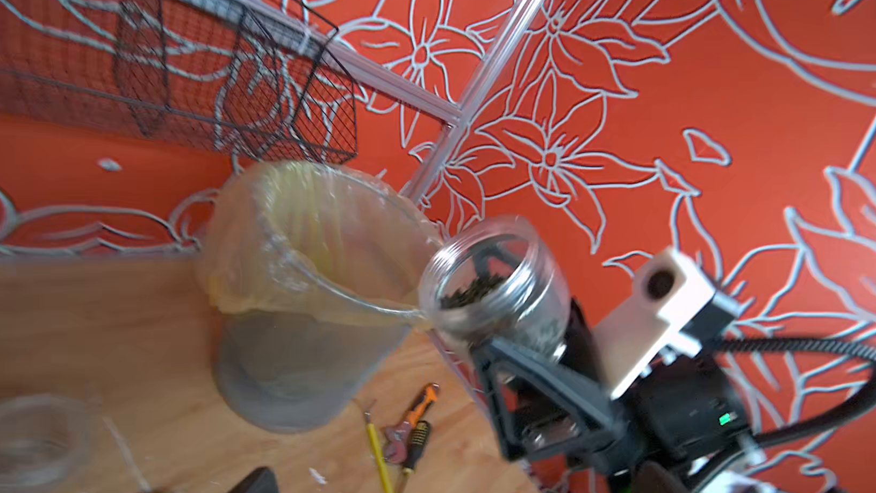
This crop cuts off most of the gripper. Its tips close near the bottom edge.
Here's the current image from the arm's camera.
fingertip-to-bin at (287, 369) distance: 447 millimeters.
